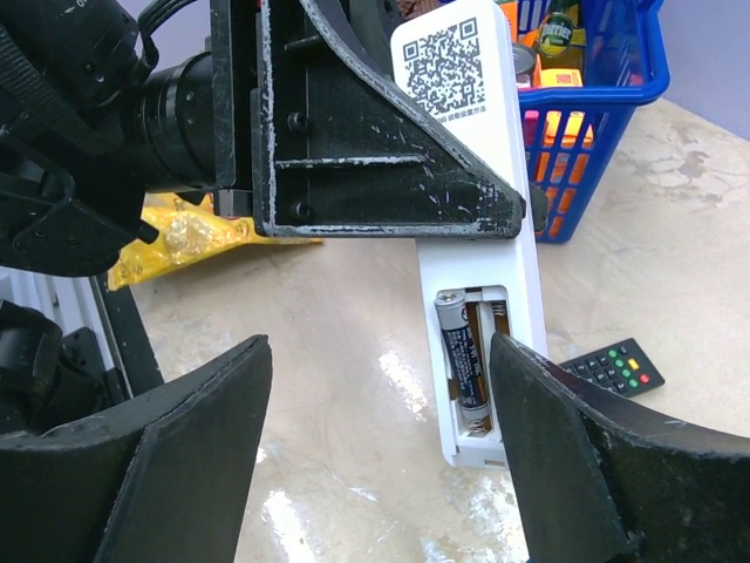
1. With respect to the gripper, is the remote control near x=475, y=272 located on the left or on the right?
right
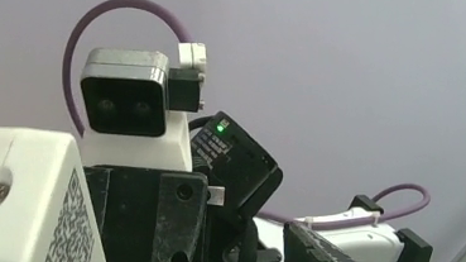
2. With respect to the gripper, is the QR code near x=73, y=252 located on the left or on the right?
left
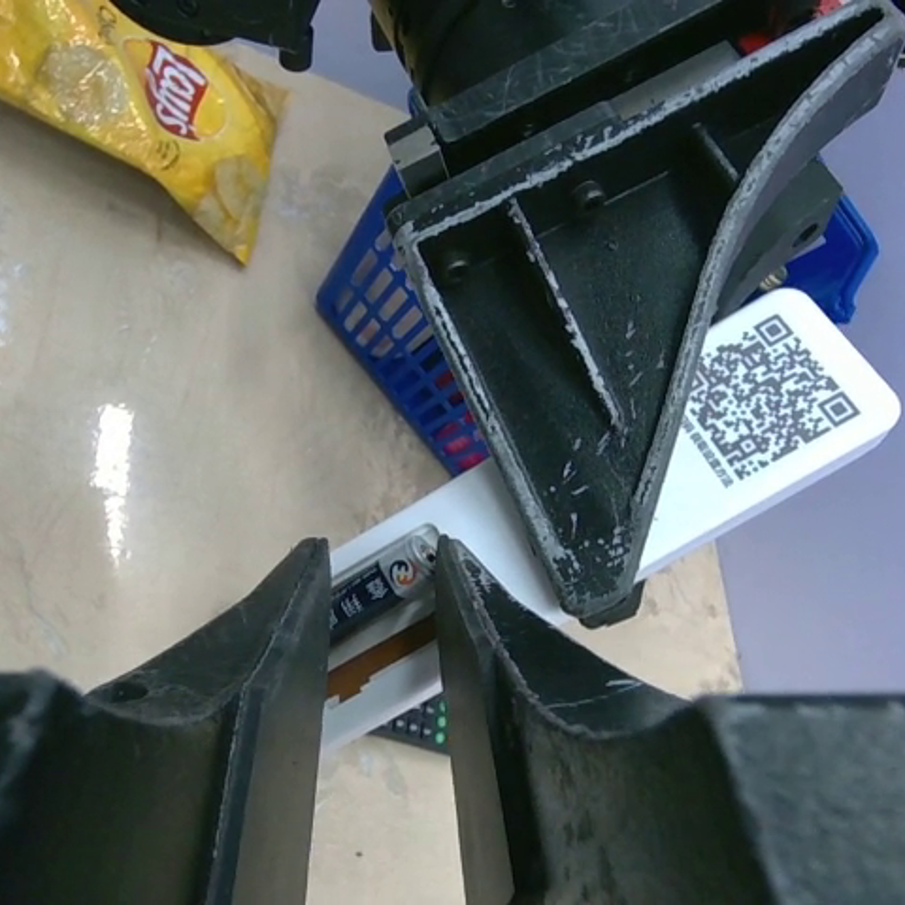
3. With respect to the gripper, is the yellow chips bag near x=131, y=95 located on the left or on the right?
left
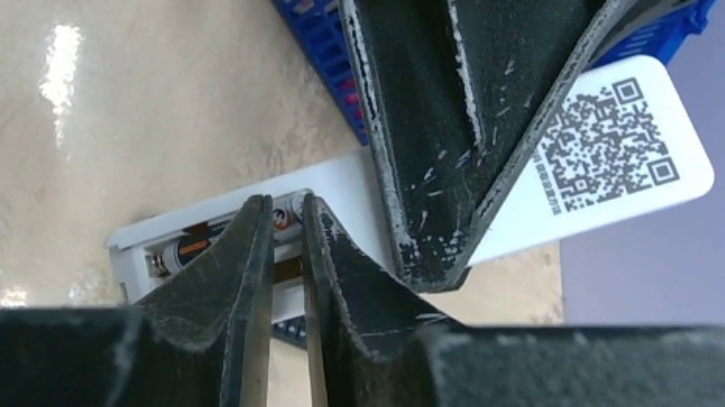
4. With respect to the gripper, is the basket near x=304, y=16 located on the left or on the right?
right
